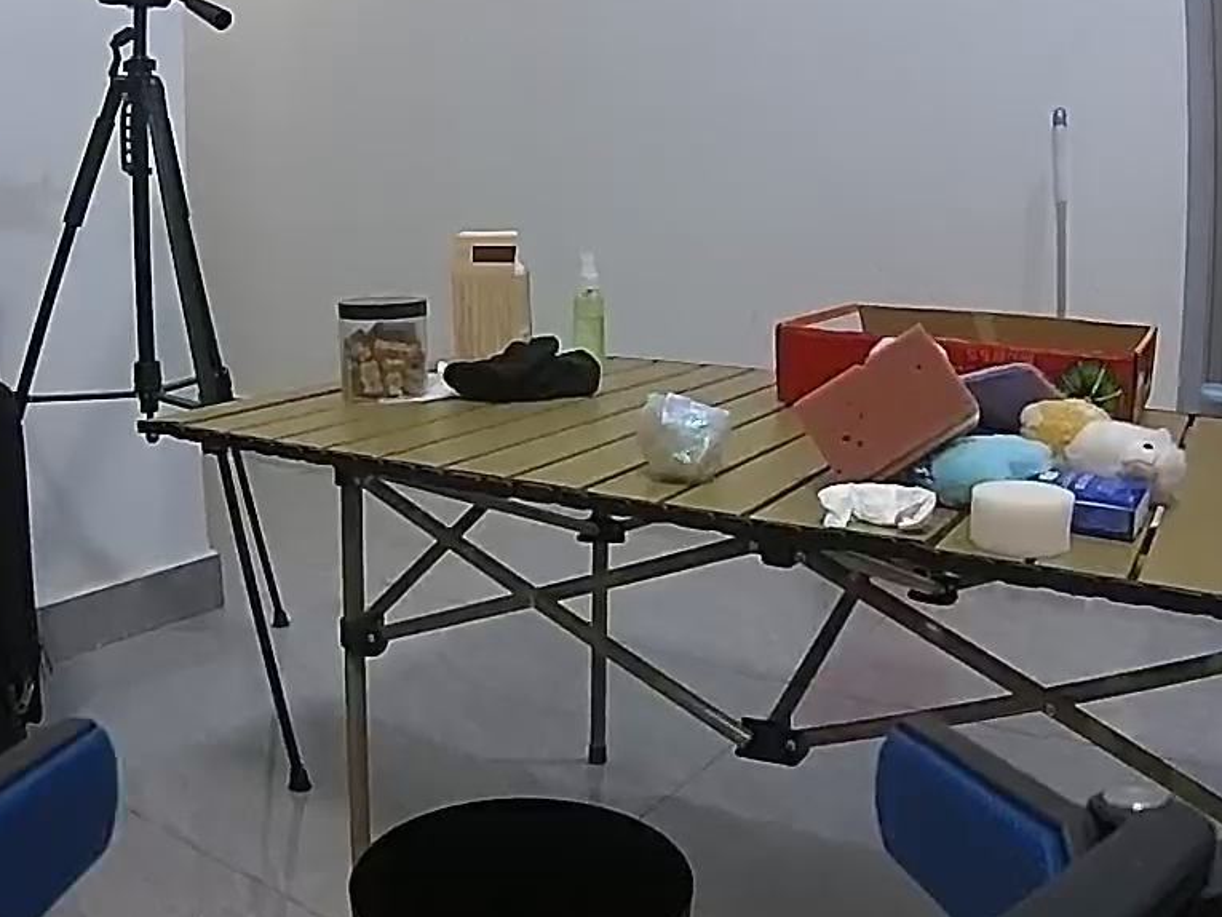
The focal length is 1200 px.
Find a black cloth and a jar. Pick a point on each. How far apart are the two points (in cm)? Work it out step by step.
Black cloth: pixel (524, 369), depth ≈ 109.8 cm
Jar: pixel (382, 334), depth ≈ 112.5 cm
Difference across the image ≈ 13.8 cm
Depth difference = 112.5 - 109.8 = 2.7 cm
Distance = sqrt(difference across the image^2 + depth difference^2) = sqrt(13.8^2 + 2.7^2) = 14.1 cm
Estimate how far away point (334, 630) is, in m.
1.878
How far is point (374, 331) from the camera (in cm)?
112.3
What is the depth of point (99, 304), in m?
1.738
